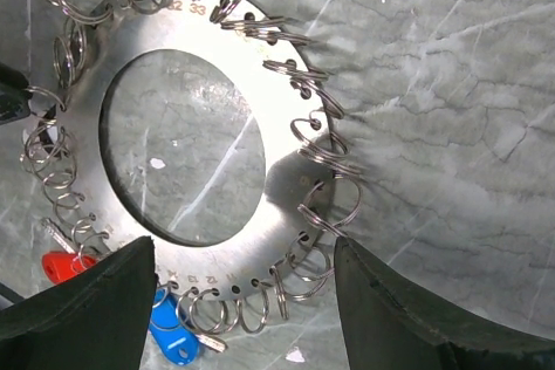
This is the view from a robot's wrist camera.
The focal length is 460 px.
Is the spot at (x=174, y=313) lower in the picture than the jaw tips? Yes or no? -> yes
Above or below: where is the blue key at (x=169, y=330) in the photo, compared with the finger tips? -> below
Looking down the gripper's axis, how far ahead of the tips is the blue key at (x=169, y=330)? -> 0.5 inches
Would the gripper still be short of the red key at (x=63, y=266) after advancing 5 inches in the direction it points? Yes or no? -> no
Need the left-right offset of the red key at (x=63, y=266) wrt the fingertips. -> 4.2 inches left
